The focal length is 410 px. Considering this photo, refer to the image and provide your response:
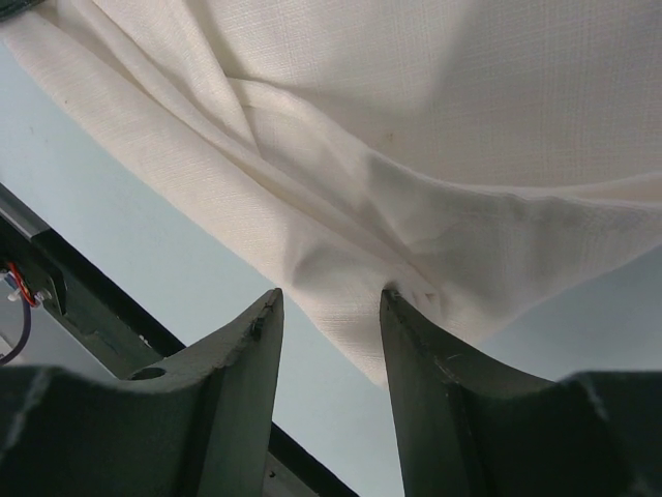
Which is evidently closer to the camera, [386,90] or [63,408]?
[63,408]

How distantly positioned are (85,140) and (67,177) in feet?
0.17

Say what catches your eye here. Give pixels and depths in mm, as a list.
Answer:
- napkin (445, 124): 121 mm

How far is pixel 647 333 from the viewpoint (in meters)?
0.13

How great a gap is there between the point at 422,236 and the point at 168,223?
15.8 cm

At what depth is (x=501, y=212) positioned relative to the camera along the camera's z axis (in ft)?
0.39

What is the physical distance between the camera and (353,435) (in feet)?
0.81

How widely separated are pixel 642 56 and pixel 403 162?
6.5 centimetres

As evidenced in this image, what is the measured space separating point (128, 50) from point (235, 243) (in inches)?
3.65

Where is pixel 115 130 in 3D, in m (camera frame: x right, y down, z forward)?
(-0.098, -0.053, 0.182)

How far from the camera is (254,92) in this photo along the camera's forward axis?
0.494ft

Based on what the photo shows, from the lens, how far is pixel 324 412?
0.25 metres

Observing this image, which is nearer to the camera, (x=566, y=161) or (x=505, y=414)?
(x=505, y=414)

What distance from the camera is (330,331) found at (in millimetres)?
165

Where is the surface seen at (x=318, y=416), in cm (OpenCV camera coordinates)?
(-0.8, 10.9, 25.7)

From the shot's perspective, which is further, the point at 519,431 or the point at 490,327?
the point at 490,327

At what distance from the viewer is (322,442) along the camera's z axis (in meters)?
0.27

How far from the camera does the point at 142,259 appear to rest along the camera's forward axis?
272 millimetres
